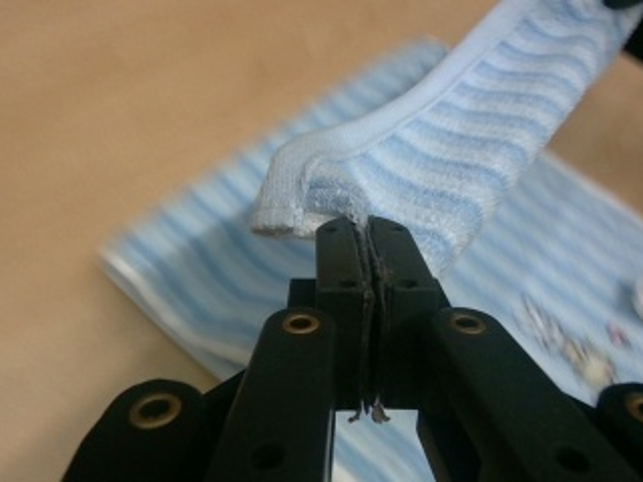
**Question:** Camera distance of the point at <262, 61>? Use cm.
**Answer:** 30.9 centimetres

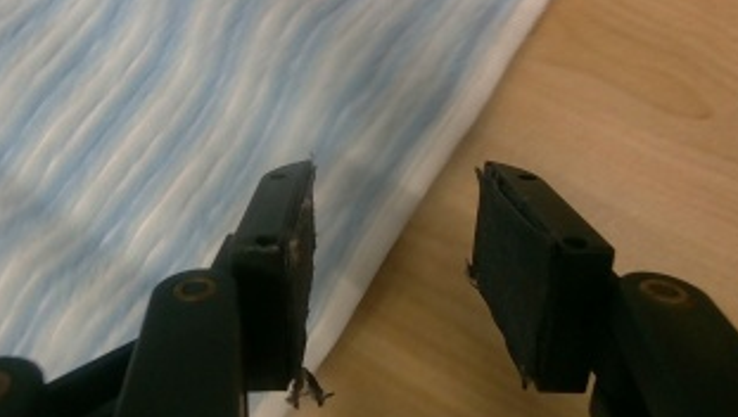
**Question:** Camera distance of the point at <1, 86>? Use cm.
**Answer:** 13.9 centimetres

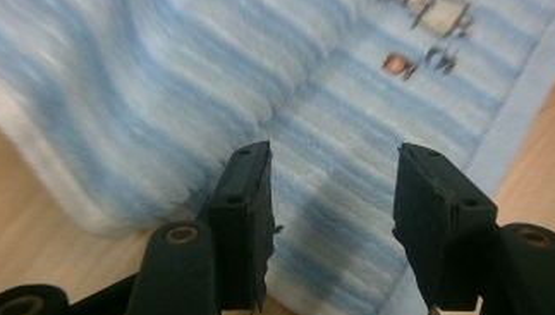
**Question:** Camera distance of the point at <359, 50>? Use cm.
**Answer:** 15.3 centimetres

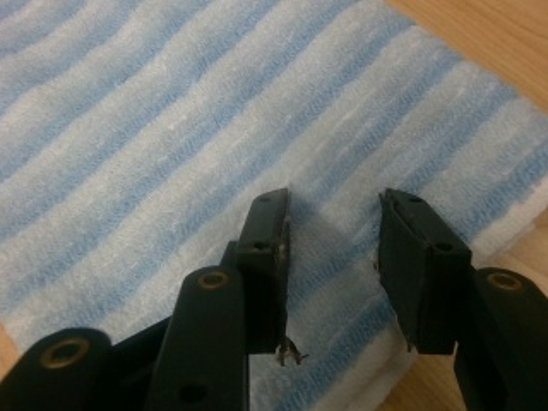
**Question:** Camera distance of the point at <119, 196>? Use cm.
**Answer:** 11.5 centimetres

